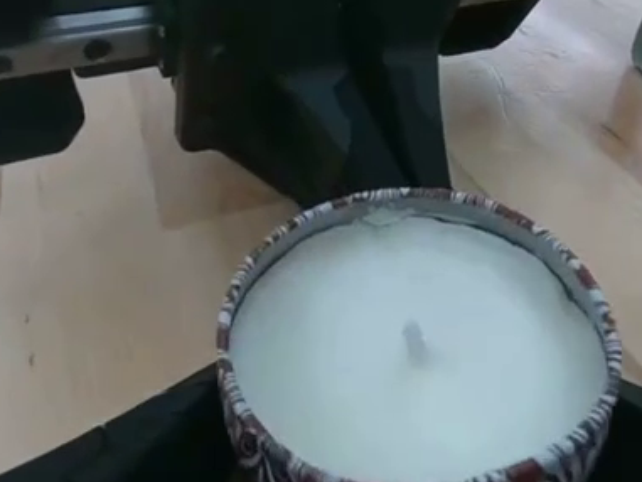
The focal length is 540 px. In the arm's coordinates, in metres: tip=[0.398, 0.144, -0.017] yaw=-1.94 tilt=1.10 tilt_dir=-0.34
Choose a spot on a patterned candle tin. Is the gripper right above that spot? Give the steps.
Patterned candle tin: at (417, 376)
Where the gripper would land: (407, 382)
Offset right in the picture: about 0.001 m
Offset up in the picture: about -0.010 m
Picture right, in the arm's axes = (cos(yaw), sin(yaw)) = (cos(-1.94), sin(-1.94)) = (-0.361, -0.933)
Picture up, in the arm's axes = (-sin(yaw), cos(yaw)) = (0.933, -0.361)
Move = offset right * picture right + offset up * picture up = 0.001 * (-0.361, -0.933) + (-0.010) * (0.933, -0.361) = (-0.010, 0.003) m
New position = tip + move = (0.398, 0.144) + (-0.010, 0.003) = (0.388, 0.147) m
Length of the move = sqrt((-0.010)^2 + 0.003^2) = 0.010 m
Lined up (within 0.02 m)? 0.010 < 0.02, so yes
